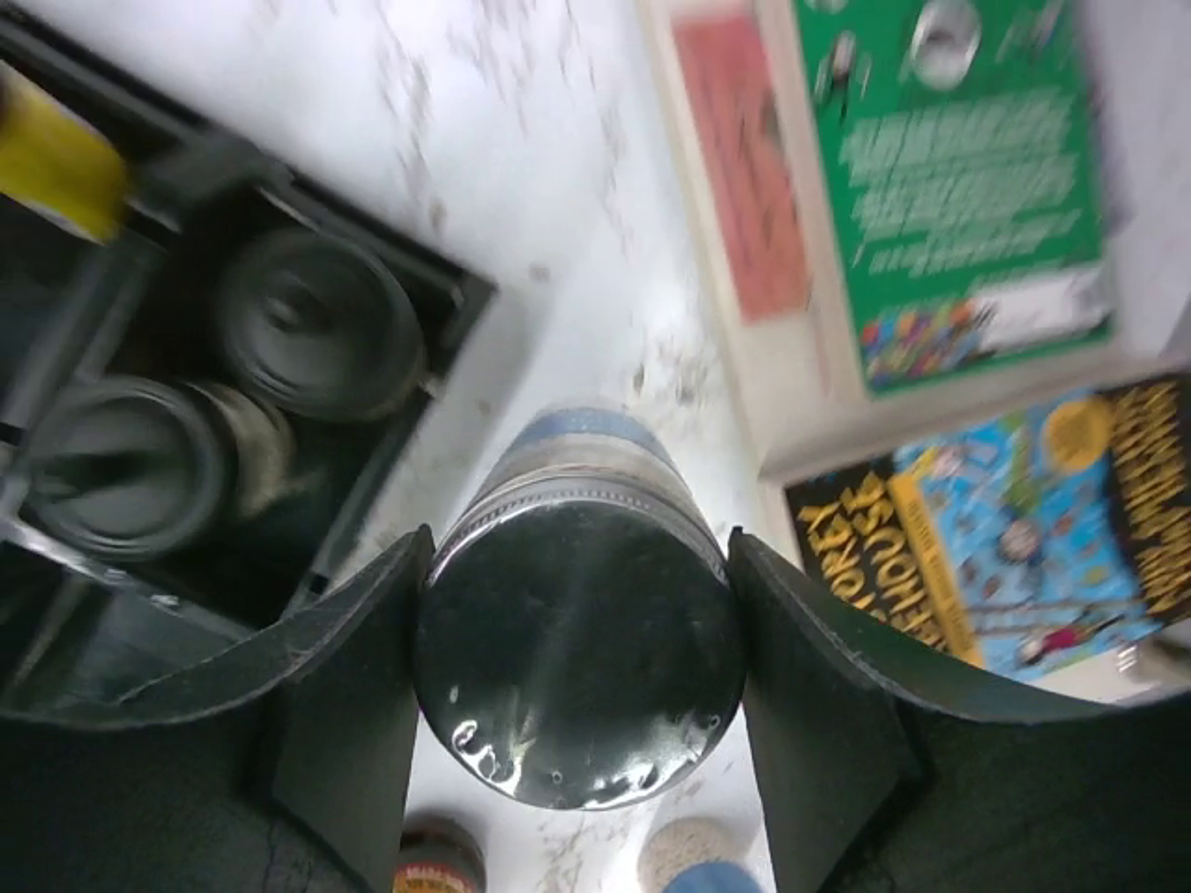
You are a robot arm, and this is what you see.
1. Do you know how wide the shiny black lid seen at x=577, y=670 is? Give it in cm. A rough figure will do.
5 cm
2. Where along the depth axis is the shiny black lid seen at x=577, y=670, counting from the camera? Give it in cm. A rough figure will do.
12 cm
